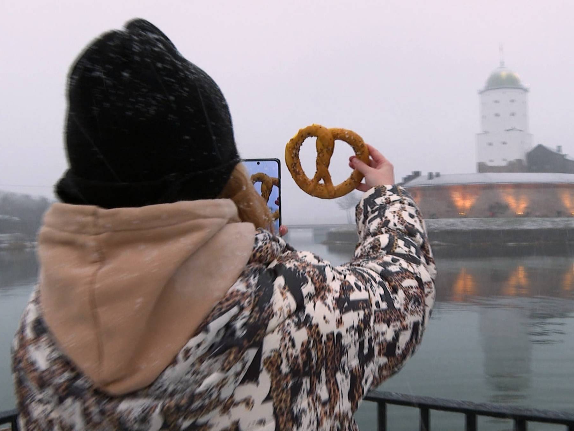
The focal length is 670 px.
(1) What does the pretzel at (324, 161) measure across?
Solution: 13.6cm
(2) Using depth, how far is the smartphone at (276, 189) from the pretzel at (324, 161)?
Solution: 15.7cm
